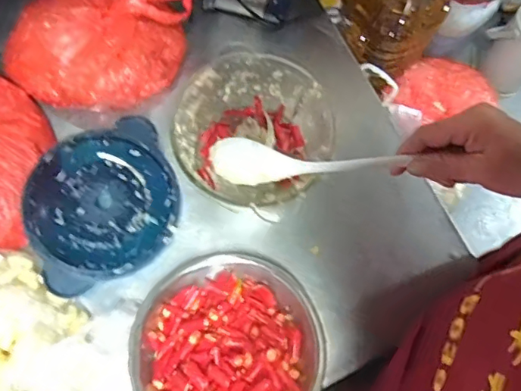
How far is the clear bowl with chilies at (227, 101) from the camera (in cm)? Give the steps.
Opposite edges: (171, 128), (334, 128)
True size ≈ 18.9 cm
Size in the image = 334 - 171 = 163 px
Focal length ≈ 510 px
Depth = focal length × true size / size in the image = 510 × 18.9 / 163 = 59.1 cm
